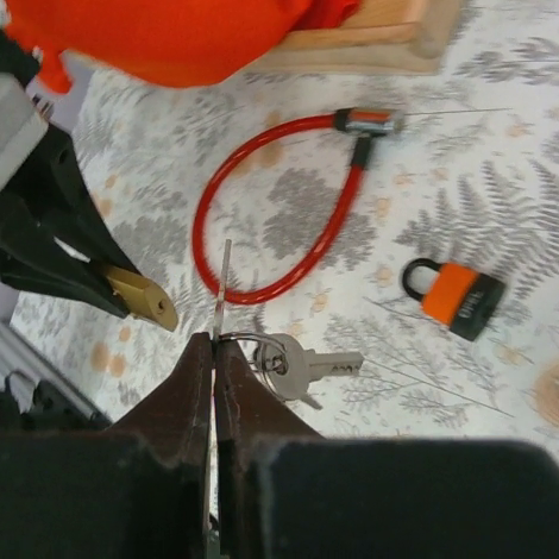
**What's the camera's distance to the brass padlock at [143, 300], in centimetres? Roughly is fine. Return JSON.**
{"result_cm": 31}

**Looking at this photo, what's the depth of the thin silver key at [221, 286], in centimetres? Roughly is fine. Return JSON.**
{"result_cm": 52}

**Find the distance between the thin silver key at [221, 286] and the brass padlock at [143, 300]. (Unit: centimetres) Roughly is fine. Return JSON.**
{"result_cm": 21}

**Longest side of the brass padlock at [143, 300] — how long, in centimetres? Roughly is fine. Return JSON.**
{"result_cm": 5}

